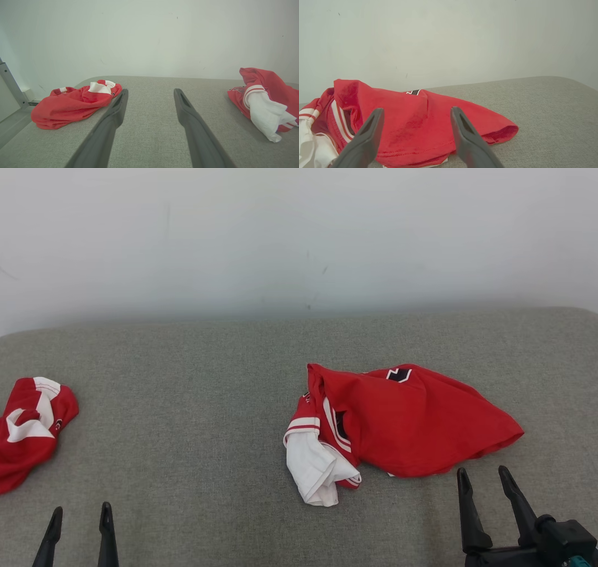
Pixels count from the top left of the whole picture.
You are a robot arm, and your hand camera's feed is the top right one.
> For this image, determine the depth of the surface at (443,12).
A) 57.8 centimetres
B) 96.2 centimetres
A)
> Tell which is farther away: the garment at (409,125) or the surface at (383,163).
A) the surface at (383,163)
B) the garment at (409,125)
B)
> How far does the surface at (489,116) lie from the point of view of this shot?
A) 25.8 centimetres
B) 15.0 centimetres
A)
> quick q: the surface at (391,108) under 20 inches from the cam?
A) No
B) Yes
B)
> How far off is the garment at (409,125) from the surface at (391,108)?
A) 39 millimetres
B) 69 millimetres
A)
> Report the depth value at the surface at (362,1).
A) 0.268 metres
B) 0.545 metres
B)
